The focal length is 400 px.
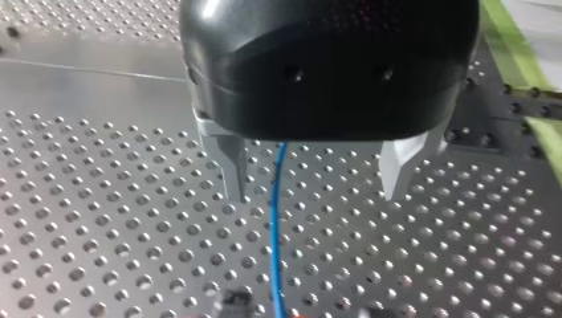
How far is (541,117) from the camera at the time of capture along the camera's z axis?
384mm

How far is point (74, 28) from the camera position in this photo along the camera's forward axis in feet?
1.369

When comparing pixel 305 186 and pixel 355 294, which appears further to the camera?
pixel 305 186

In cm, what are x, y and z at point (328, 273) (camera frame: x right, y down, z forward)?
(2.7, 6.5, 25.7)

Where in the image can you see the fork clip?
(237, 300)

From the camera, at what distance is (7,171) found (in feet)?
0.945

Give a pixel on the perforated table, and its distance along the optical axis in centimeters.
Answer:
(100,219), 27.1 centimeters

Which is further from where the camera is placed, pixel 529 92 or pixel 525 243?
pixel 529 92

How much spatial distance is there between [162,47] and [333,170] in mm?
225

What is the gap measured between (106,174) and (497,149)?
1.035 feet

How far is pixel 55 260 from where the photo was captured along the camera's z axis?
9.73 inches

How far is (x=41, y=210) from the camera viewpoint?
0.886ft

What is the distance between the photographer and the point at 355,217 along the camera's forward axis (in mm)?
288

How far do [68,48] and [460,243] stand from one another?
1.279ft

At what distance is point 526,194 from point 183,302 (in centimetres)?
27.2

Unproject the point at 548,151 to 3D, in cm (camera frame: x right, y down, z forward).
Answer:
(22.8, -1.7, 35.1)

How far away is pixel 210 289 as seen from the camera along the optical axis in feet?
0.801

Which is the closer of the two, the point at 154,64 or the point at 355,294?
the point at 355,294

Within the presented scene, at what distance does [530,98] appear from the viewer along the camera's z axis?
15.84 inches
